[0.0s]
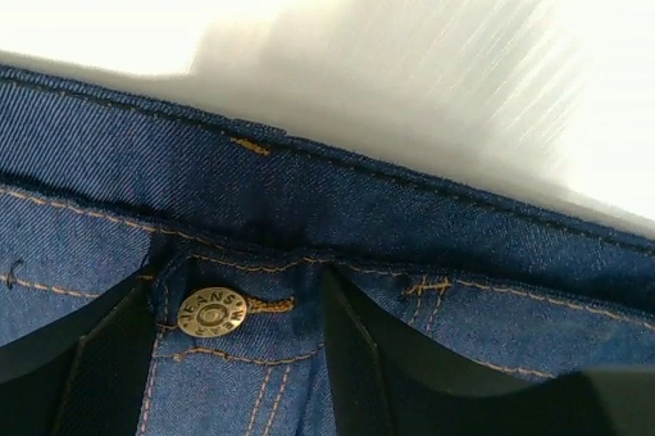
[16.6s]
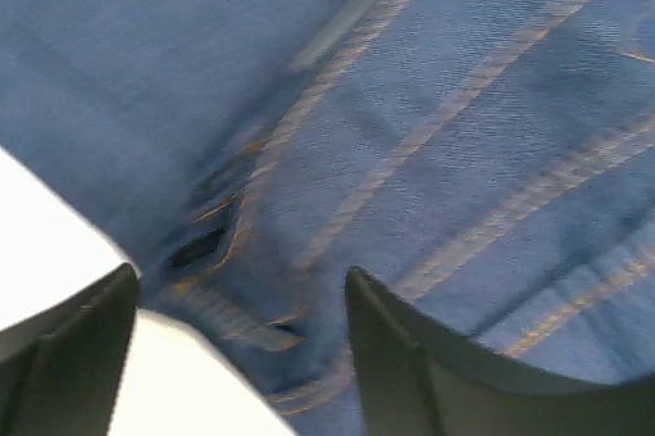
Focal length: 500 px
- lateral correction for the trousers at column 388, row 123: right
